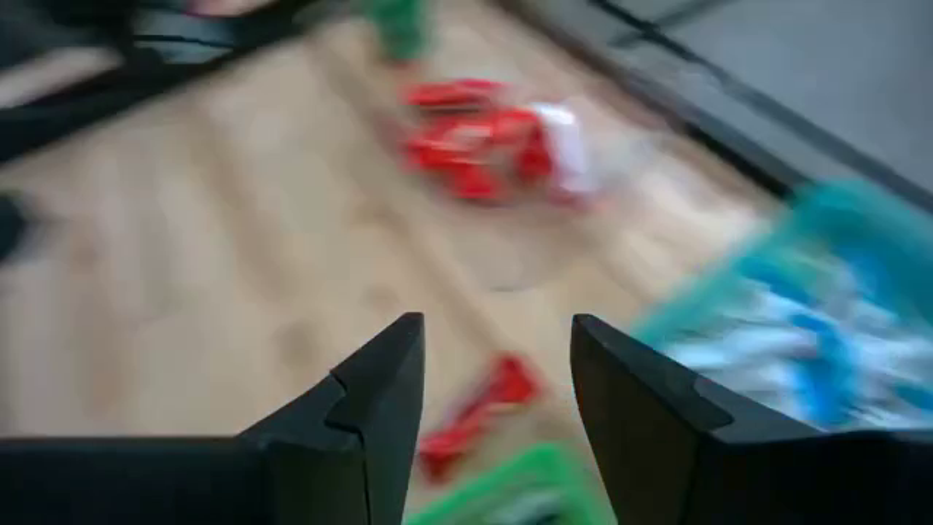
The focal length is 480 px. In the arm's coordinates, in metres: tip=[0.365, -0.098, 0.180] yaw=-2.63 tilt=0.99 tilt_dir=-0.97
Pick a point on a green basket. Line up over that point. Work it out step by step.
Green basket: pixel (543, 468)
Spot straight below the gripper: (531, 469)
Gap right in the picture: about 0.005 m
Gap up in the picture: about 0.001 m
Picture right, in the arm's axes = (cos(yaw), sin(yaw)) = (cos(-2.63), sin(-2.63)) = (-0.872, -0.490)
Picture up, in the arm's axes = (-sin(yaw), cos(yaw)) = (0.490, -0.872)
Move = gap right * picture right + gap up * picture up = 0.005 * (-0.872, -0.490) + 0.001 * (0.490, -0.872) = (-0.004, -0.003) m
New position = tip + move = (0.365, -0.098) + (-0.004, -0.003) = (0.361, -0.101) m
Length of the move = sqrt((-0.004)^2 + (-0.003)^2) = 0.005 m
Already lined up (within 0.02 m)? 0.005 < 0.02, so yes
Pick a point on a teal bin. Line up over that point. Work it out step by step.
Teal bin: pixel (843, 212)
Spot straight below the gripper: (531, 469)
Gap right in the picture: about 0.189 m
Gap up in the picture: about 0.132 m
Picture right, in the arm's axes = (cos(yaw), sin(yaw)) = (cos(-2.63), sin(-2.63)) = (-0.872, -0.490)
Picture up, in the arm's axes = (-sin(yaw), cos(yaw)) = (0.490, -0.872)
Move = gap right * picture right + gap up * picture up = 0.189 * (-0.872, -0.490) + 0.132 * (0.490, -0.872) = (-0.100, -0.208) m
New position = tip + move = (0.365, -0.098) + (-0.100, -0.208) = (0.265, -0.306) m
Length of the move = sqrt((-0.100)^2 + (-0.208)^2) = 0.231 m
Already lined up (within 0.02 m)? 0.231 >= 0.02, so no
